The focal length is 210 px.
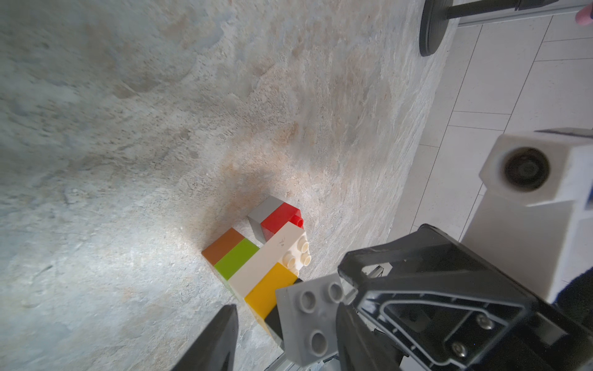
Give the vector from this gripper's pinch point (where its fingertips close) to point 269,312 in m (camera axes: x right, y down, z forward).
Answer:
(-0.010, 0.011, 0.021)

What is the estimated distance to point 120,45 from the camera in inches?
3.74

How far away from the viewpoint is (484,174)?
0.431 feet

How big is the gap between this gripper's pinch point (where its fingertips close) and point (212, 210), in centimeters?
9.2

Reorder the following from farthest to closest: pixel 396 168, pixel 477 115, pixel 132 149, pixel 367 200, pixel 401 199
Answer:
1. pixel 401 199
2. pixel 477 115
3. pixel 396 168
4. pixel 367 200
5. pixel 132 149

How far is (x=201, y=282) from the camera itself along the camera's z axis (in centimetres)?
16.9

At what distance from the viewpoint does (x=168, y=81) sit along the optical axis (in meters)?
0.112

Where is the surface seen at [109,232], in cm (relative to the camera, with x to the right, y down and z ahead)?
(-9.7, 1.9, 11.3)

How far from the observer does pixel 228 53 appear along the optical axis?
0.131 metres

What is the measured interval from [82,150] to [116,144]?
1.3cm

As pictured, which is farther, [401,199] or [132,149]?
[401,199]

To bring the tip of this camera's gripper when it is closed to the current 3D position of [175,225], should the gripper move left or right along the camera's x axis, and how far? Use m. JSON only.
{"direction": "left", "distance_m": 0.075}

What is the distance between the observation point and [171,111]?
0.118 meters

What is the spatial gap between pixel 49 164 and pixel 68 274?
54mm

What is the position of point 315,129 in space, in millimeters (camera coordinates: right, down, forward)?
(29, -65, 220)

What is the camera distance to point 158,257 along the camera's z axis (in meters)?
0.137

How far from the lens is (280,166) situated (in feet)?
0.648

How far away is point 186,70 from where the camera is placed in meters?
0.117

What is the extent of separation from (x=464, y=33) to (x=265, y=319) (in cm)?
80.7

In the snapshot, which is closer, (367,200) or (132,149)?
(132,149)

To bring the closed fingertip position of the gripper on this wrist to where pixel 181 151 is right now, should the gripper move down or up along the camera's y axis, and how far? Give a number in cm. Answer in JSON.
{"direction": "up", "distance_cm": 7.6}

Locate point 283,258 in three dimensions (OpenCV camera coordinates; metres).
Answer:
(-0.003, 0.042, 0.144)

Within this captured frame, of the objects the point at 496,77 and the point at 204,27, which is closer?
the point at 204,27

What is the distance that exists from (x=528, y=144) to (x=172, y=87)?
0.206 meters

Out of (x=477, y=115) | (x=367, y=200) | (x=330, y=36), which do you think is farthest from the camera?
(x=477, y=115)

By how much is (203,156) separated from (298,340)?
0.116 m

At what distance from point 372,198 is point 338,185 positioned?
170mm
